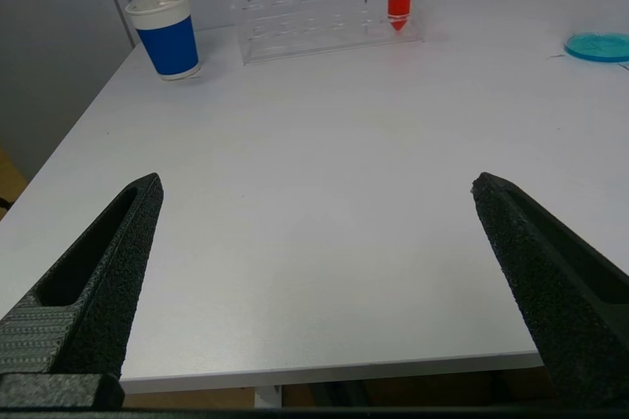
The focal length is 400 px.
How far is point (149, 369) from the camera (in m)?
0.226
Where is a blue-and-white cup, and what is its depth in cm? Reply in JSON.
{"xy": [161, 15], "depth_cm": 47.0}
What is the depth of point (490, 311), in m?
0.222
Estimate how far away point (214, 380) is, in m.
0.222
